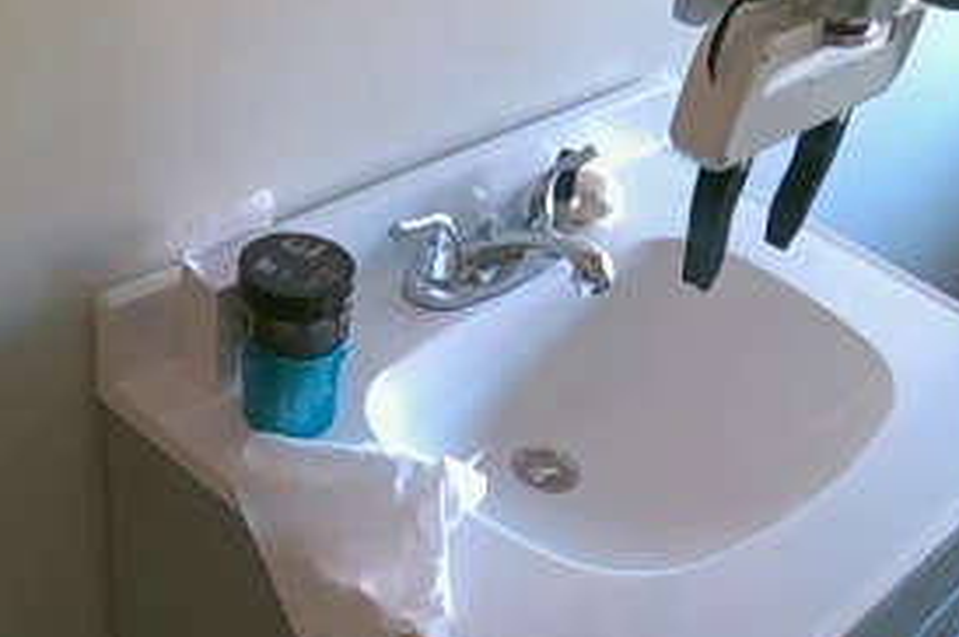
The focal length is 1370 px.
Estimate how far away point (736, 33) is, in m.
0.692
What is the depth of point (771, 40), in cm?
69.4
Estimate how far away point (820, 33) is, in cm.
72.7
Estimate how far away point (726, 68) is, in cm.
69.9
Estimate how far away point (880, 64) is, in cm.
80.6
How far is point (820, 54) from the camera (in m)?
0.748
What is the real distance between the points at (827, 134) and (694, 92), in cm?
14.9
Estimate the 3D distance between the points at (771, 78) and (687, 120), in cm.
4.9
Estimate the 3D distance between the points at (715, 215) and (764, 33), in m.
0.120
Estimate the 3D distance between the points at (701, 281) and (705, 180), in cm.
6.9
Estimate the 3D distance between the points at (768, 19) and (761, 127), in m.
0.058
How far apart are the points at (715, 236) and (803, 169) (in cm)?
9.5
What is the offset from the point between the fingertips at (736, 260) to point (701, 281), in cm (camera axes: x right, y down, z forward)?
-2.8, 1.8, -3.4
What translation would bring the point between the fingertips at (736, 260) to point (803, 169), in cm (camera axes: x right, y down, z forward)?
3.8, -5.4, -1.3
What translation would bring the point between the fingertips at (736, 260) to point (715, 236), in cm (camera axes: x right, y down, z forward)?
-2.6, -0.4, -6.3
